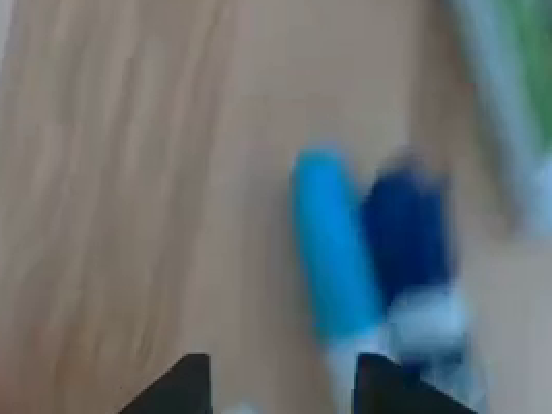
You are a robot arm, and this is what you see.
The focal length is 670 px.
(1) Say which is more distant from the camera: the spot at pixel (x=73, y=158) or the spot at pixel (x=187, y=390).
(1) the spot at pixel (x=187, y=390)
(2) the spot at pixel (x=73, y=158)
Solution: (2) the spot at pixel (x=73, y=158)
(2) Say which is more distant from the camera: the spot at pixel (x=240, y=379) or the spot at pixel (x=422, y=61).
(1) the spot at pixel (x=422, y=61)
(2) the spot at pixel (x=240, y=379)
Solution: (1) the spot at pixel (x=422, y=61)
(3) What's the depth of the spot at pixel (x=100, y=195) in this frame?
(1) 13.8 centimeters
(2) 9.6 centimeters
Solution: (1) 13.8 centimeters
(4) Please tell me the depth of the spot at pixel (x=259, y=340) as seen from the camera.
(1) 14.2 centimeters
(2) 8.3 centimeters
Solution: (1) 14.2 centimeters
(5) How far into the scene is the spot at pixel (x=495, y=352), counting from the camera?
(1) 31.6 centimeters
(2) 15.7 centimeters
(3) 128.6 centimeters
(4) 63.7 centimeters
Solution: (2) 15.7 centimeters
